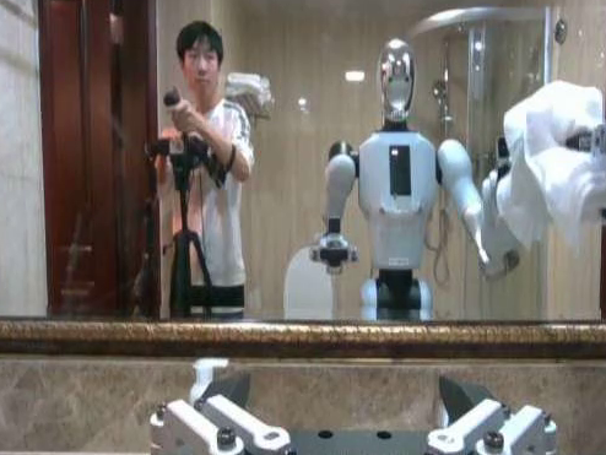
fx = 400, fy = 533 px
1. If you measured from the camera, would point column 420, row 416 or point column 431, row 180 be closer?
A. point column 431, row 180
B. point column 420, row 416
B.
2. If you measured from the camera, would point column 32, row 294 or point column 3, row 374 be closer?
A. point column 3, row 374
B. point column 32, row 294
A.
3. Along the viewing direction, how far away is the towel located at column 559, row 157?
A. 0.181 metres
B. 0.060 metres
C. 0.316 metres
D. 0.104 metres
C.
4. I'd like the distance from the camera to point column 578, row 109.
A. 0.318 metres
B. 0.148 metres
A.
